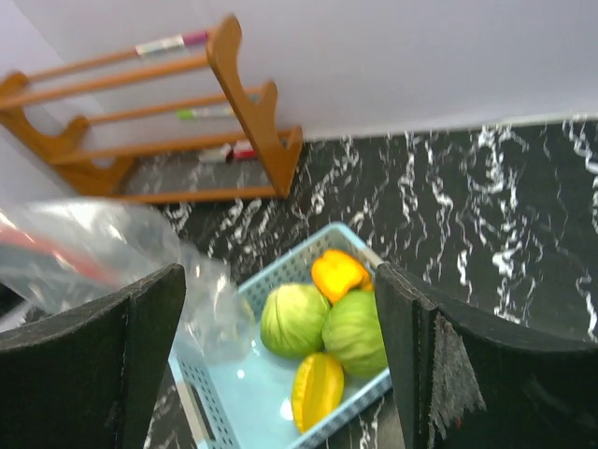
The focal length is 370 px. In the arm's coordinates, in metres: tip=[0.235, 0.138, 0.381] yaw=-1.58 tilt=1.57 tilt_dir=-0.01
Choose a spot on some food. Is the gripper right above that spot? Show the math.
Food: pixel (319, 383)
Spot straight below the gripper: (389, 436)
Error right in the image ≈ -0.068 m
Error up in the image ≈ 0.052 m
Image right, in the arm's axes = (cos(yaw), sin(yaw)) = (cos(-1.58), sin(-1.58)) = (-0.009, -1.000)
Image up, in the arm's axes = (-sin(yaw), cos(yaw)) = (1.000, -0.009)
Move = error right × image right + error up × image up = -0.068 × (-0.009, -1.000) + 0.052 × (1.000, -0.009) = (0.053, 0.068) m
Target = tip + move = (0.235, 0.138) + (0.053, 0.068) = (0.288, 0.206) m
Distance to move = √(0.053² + 0.068²) = 0.086 m
Lined up (within 0.02 m)? 0.086 ≥ 0.02, so no
